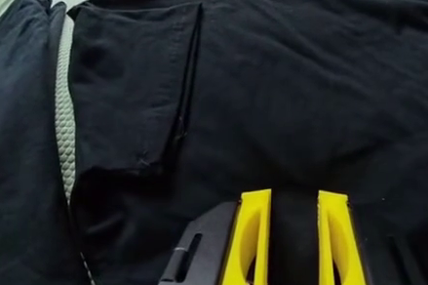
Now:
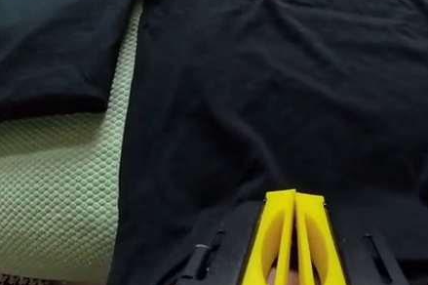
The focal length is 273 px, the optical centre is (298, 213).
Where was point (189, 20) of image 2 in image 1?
[139, 117]
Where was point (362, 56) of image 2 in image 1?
[388, 75]
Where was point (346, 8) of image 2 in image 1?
[329, 18]
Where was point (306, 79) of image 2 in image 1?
[348, 140]
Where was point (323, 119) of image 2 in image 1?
[399, 190]
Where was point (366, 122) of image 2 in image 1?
out of view
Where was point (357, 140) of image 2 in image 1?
out of view
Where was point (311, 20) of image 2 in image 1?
[300, 50]
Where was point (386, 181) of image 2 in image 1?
out of view
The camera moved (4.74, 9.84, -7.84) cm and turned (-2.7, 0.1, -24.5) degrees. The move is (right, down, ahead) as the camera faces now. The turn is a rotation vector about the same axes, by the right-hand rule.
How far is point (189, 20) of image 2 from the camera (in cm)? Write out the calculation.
Match in image 1: (139, 117)
Lens distortion: too large to triangulate
Estimated depth ≈ 26.5 cm
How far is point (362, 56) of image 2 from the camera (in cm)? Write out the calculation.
Match in image 1: (388, 75)
Lens distortion: too large to triangulate
Estimated depth ≈ 28.8 cm
